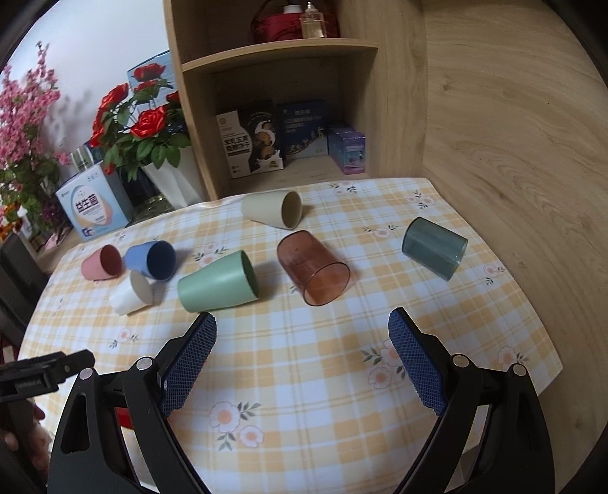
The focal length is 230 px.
Roughly how far is the spot at [393, 152] from the spot at [338, 350] in the actual scene? (Unit: millimeters)
477 mm
I need to know: is the spot at [445, 94] nearer the camera than the spot at [335, 408] is? True or false?
false
Estimate the camera's range to the spot at [393, 152]. (Unit: millimeters)
506 mm
So is the spot at [371, 143] further from the camera than 400 mm, would you say? True or false?
true
The spot at [338, 350] is how far from the camera? (Unit: millimeters)
258 mm
how much farther is the spot at [336, 247] compared to the spot at [391, 433]
(Unit: millimeters)
216 mm
If you stretched a string from the spot at [336, 247] straight to the spot at [371, 143], how long would it be? (Unit: millimeters)
339 mm
Straight-line distance, the spot at [445, 94] to the spot at [391, 433]? (Unit: millimeters)
591 mm
